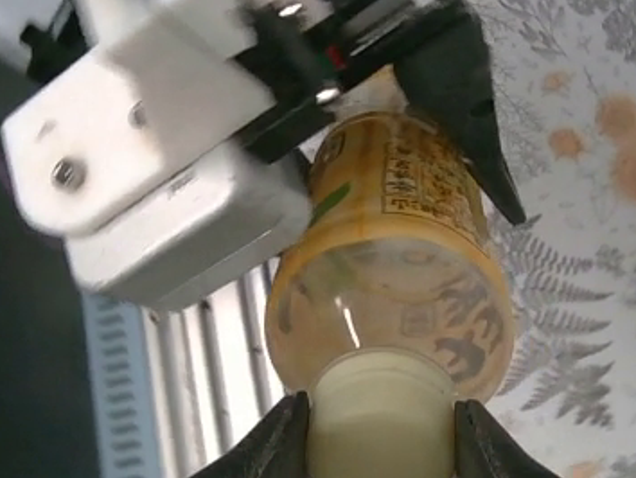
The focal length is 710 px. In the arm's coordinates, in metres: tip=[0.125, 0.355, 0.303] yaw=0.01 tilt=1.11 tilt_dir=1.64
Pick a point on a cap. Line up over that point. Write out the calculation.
Cap: at (381, 468)
Where the gripper would land: (381, 411)
Gap right in the image ≈ 0.002 m
Gap up in the image ≈ -0.012 m
Image right, in the arm's axes = (cos(yaw), sin(yaw)) = (cos(0.01), sin(0.01)) = (1.000, 0.010)
Image up, in the arm's axes = (-sin(yaw), cos(yaw)) = (-0.010, 1.000)
Move = gap right × image right + gap up × image up = 0.002 × (1.000, 0.010) + (-0.012) × (-0.010, 1.000) = (0.002, -0.012) m
Target = tip + move = (0.125, 0.355) + (0.002, -0.012) = (0.127, 0.343) m
Distance to move = √(0.002² + (-0.012)²) = 0.012 m
Lined up already (within 0.02 m)? 0.012 < 0.02, so yes
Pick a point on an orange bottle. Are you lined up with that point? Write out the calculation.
Orange bottle: at (390, 277)
Where the gripper would land: (381, 411)
Gap right in the image ≈ 0.000 m
Gap up in the image ≈ 0.031 m
Image right, in the arm's axes = (cos(yaw), sin(yaw)) = (cos(0.01), sin(0.01)) = (1.000, 0.010)
Image up, in the arm's axes = (-sin(yaw), cos(yaw)) = (-0.010, 1.000)
Move = gap right × image right + gap up × image up = 0.000 × (1.000, 0.010) + 0.031 × (-0.010, 1.000) = (0.000, 0.031) m
Target = tip + move = (0.125, 0.355) + (0.000, 0.031) = (0.125, 0.386) m
Distance to move = √(0.000² + 0.031²) = 0.031 m
Lined up (within 0.02 m)? 0.031 ≥ 0.02, so no
